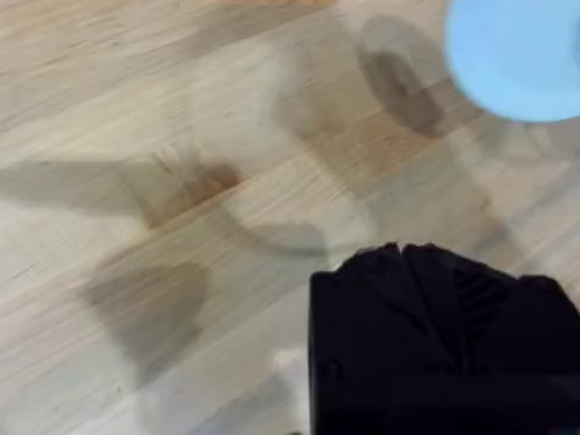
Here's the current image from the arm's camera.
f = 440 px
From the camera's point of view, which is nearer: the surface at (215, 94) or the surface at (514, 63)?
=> surface at (514, 63)
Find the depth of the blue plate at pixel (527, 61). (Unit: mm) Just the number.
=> 250
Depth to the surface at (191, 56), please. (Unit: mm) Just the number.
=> 309
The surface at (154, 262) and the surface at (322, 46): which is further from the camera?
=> surface at (322, 46)
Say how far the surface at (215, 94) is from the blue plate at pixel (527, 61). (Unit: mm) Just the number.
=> 200
